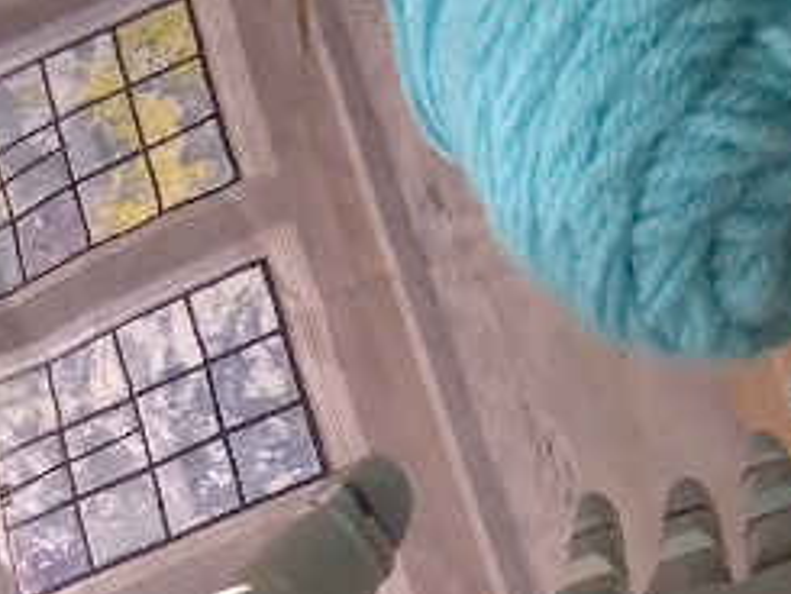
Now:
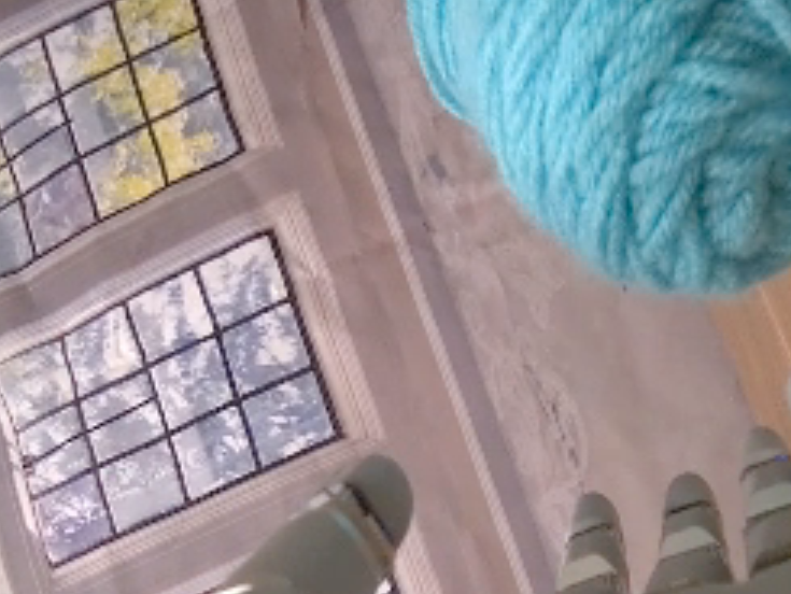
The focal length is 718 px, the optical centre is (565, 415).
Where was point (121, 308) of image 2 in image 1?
[109, 336]
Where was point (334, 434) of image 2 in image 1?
[321, 470]
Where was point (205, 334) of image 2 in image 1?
[193, 364]
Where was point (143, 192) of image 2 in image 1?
[137, 218]
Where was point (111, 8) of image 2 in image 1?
[112, 34]
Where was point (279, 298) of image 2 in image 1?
[269, 330]
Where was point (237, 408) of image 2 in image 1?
[223, 441]
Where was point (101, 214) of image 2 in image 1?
[94, 240]
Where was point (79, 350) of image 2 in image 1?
[65, 378]
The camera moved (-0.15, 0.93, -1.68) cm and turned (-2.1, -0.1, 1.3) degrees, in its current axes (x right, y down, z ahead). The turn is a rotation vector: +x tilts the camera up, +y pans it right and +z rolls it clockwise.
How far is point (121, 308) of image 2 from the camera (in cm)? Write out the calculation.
Match in image 1: (109, 336)
Lens distortion: small, but non-square pixels can throw off triangulation
Depth by eye ≈ 59.2 cm
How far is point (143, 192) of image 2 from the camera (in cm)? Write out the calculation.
Match in image 1: (137, 218)
Lens distortion: small, but non-square pixels can throw off triangulation
Depth by eye ≈ 59.5 cm
